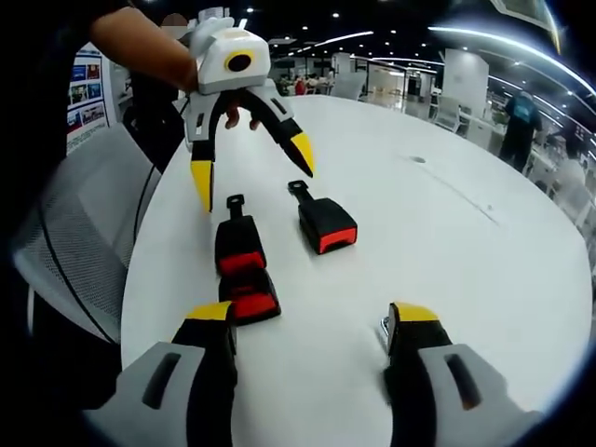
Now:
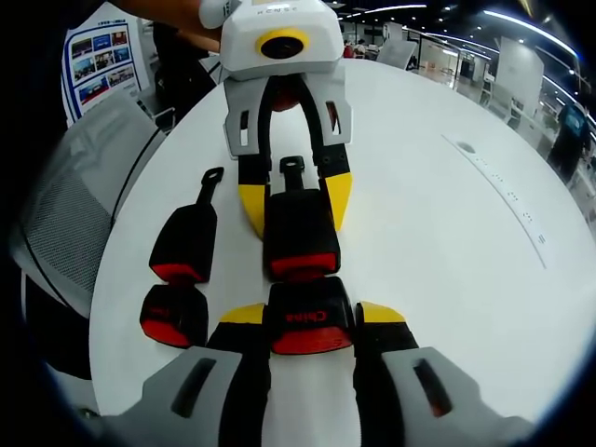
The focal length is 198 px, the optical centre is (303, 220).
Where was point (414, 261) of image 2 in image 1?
[385, 232]
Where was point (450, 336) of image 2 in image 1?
[423, 267]
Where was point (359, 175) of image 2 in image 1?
[338, 193]
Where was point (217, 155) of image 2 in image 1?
[227, 190]
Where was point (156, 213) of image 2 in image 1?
[189, 236]
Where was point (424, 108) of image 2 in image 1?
[373, 137]
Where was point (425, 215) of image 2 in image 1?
[385, 208]
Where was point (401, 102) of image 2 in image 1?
[355, 136]
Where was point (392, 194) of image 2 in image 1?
[361, 200]
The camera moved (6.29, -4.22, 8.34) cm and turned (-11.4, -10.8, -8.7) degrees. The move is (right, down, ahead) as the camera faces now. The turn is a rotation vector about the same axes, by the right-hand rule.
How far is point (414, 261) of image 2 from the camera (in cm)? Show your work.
Match in image 1: (385, 232)
Lens distortion: too large to triangulate
Depth by eye ≈ 13.5 cm
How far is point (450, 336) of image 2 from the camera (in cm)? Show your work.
Match in image 1: (423, 267)
Lens distortion: too large to triangulate
Depth by eye ≈ 9.3 cm
